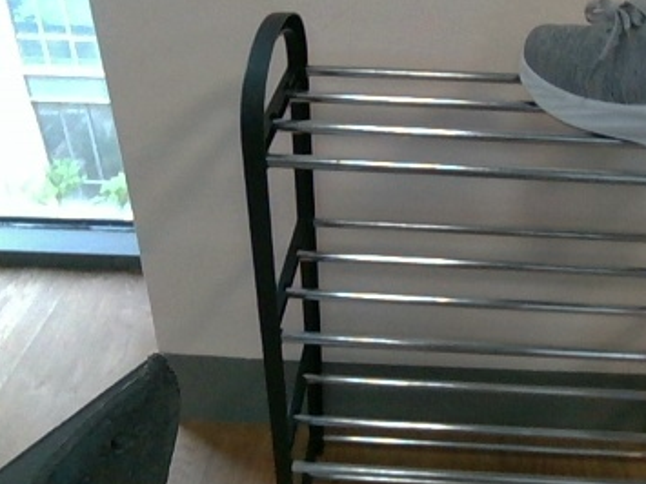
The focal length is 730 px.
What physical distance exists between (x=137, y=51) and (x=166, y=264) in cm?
24.0

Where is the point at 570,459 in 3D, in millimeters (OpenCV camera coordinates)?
(292, 257, 835)

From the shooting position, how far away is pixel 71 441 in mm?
83

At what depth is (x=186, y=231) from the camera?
2.472 feet

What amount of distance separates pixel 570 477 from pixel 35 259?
3.051 ft

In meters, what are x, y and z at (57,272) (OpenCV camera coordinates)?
(-0.442, 0.050, 1.272)

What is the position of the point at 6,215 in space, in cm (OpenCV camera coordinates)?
(-57.0, -4.8, 137.9)

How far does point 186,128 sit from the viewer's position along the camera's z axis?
0.677 meters

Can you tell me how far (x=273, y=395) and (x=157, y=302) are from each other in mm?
286

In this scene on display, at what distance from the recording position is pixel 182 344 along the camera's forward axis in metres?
0.868

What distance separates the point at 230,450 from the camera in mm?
892

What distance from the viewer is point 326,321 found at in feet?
2.587

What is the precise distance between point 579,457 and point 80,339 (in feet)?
2.376

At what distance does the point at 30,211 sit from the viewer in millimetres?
1369

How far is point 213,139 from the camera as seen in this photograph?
67.6 centimetres

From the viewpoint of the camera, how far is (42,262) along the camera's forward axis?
1.290 m

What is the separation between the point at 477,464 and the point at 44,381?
0.598m

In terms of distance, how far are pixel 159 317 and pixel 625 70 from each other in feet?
1.968
